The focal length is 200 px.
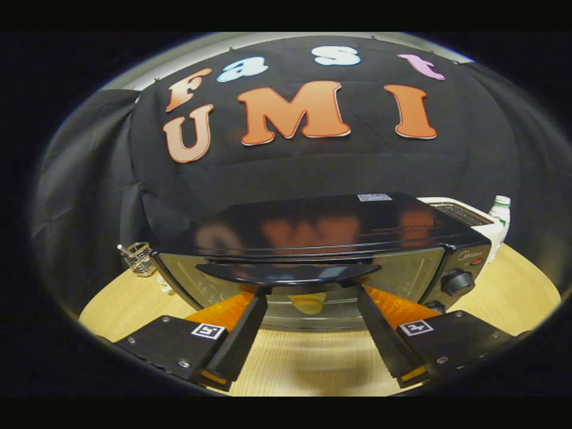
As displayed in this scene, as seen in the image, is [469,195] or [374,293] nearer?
[374,293]

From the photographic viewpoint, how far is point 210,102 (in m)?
0.716

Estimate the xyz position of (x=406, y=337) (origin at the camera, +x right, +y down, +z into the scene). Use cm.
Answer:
(5.2, 6.4, 5.8)

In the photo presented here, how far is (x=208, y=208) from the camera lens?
0.962m

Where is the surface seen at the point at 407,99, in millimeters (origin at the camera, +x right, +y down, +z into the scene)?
(463, -551, 536)

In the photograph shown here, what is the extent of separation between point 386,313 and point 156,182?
125.5cm

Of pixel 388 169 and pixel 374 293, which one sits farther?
pixel 388 169

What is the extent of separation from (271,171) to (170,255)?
68.2cm

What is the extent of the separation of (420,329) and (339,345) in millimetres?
187

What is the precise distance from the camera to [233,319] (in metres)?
0.098

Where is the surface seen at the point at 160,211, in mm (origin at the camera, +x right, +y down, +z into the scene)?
(-798, -29, 1049)

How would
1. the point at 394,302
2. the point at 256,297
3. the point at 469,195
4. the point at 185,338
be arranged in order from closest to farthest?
the point at 185,338, the point at 394,302, the point at 256,297, the point at 469,195

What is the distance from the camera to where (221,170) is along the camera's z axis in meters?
0.851

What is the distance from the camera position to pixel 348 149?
0.688 metres

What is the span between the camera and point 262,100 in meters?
0.674

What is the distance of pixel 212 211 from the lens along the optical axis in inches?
37.92

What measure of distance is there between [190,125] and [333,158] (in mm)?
712

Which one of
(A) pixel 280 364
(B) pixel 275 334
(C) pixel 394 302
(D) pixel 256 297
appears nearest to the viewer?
(C) pixel 394 302

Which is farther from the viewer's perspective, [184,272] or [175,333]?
[184,272]

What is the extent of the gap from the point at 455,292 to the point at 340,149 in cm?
69.9

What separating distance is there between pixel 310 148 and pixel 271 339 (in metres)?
0.715

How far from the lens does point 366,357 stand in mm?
159

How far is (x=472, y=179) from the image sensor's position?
57.5 cm
